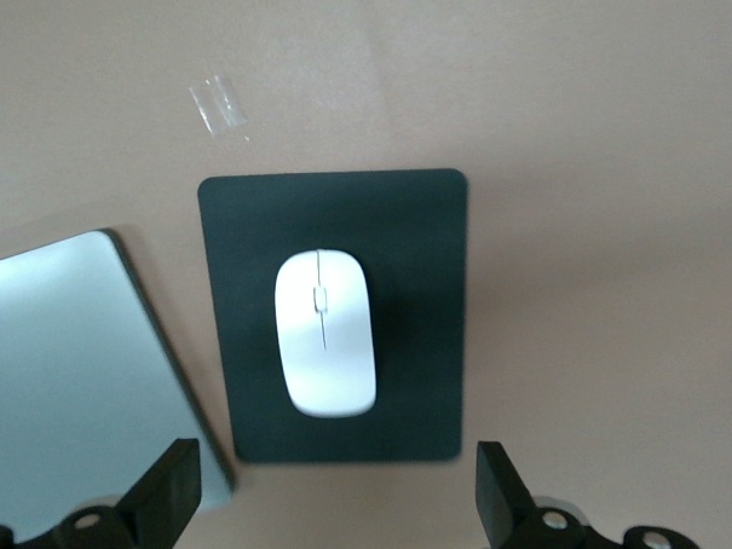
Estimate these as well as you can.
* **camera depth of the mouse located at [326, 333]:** 28.9 centimeters
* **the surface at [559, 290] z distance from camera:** 29.7 centimeters
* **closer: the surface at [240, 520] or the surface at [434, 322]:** the surface at [434, 322]
